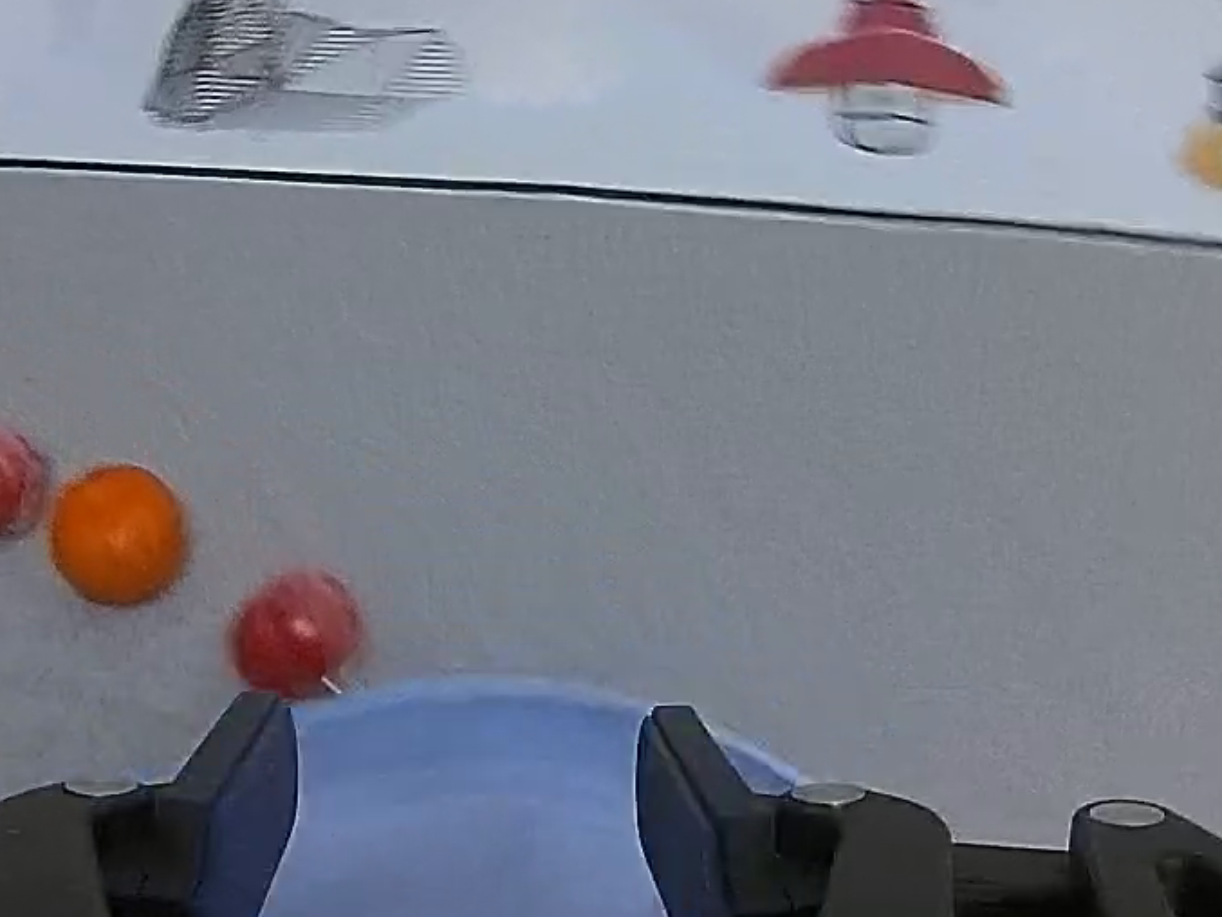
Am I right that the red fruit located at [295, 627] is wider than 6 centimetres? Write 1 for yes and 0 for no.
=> 0
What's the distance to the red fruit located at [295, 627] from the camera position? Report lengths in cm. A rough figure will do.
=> It's 31 centimetres away.
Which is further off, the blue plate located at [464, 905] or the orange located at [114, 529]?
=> the orange
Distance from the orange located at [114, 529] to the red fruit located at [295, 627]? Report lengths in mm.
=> Approximately 60 millimetres.
